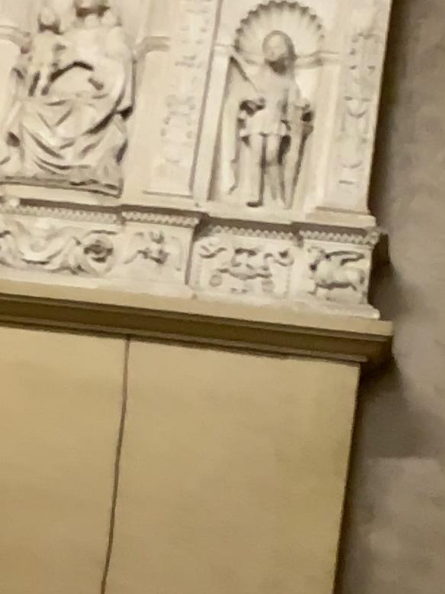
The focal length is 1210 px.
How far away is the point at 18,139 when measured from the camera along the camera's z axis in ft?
13.2

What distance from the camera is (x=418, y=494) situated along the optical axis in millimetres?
3749

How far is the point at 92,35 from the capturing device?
417 centimetres

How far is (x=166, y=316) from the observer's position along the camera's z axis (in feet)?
12.2

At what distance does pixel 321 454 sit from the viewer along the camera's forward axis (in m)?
3.57

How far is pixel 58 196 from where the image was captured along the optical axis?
155 inches

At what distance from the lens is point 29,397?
3729mm

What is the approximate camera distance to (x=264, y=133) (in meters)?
4.00

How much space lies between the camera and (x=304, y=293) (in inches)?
148
